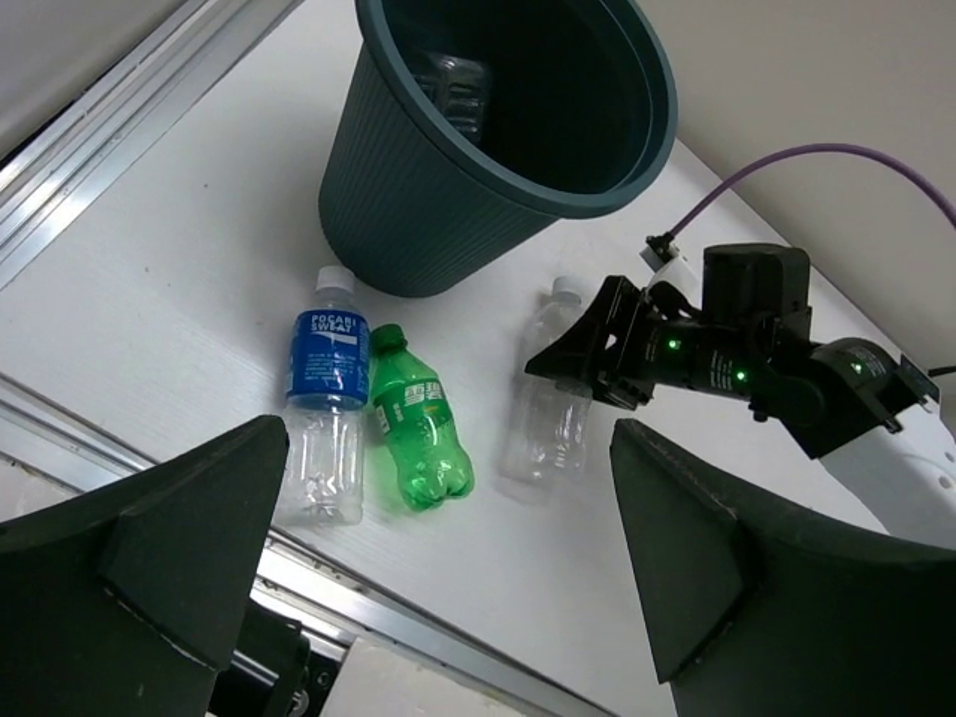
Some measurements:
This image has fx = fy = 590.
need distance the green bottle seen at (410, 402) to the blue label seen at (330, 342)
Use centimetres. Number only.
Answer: 7.9
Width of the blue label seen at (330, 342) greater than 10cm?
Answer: Nope
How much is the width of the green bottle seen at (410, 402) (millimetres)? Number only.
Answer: 56
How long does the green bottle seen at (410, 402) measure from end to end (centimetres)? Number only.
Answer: 15.7
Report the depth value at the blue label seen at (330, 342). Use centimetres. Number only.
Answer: 45.3
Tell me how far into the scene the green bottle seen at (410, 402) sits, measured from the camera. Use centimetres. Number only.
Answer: 47.6
